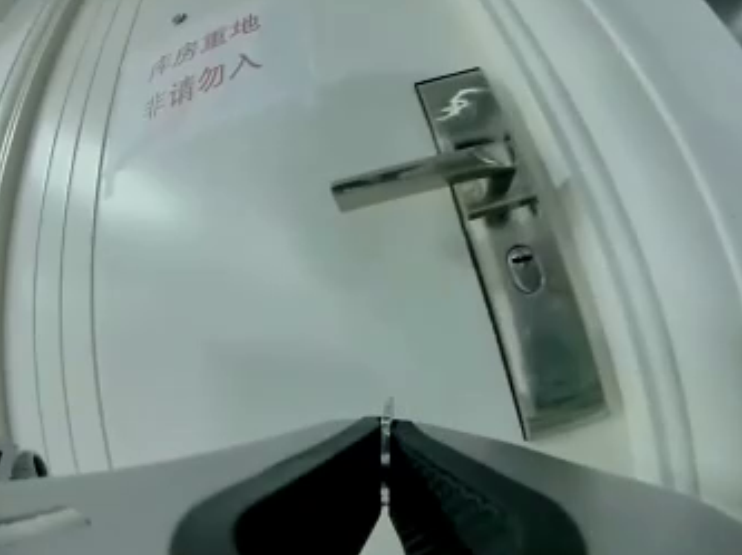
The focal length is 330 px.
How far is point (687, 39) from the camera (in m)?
0.252
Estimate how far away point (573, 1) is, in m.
0.258
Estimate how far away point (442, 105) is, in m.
0.300
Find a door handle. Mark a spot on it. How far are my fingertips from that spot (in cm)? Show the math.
Where the fingertips would meet: at (381, 412), depth ≈ 10.7 cm
Door handle: at (482, 161), depth ≈ 21.7 cm
Forward = object depth - fingertip depth = 21.7 - 10.7 = 11.0 cm
Right of the fingertips ≈ 6.0 cm
Down from the fingertips ≈ -11.5 cm
Straight-line distance = √(forward² + right² + down²) = √(11.0² + 6.0² + (-11.5)²) = 17.0 cm
